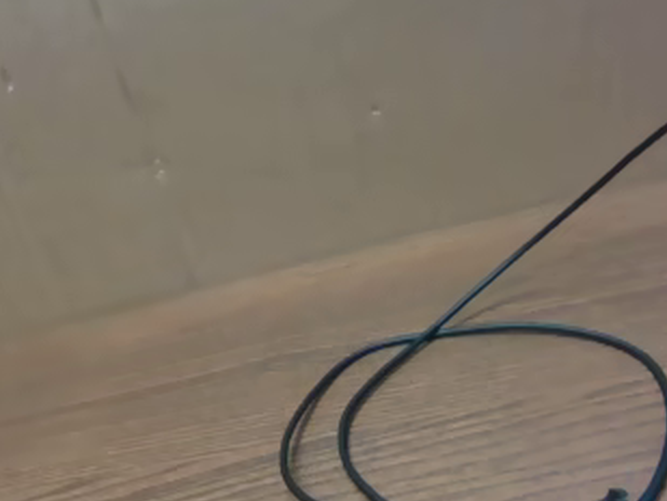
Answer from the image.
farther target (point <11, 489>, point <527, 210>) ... Point <527, 210>.
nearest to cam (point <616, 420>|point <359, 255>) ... Point <616, 420>.
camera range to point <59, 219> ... 625 mm.
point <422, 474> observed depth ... 360 mm.
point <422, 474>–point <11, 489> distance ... 267 mm.
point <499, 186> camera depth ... 619 mm.
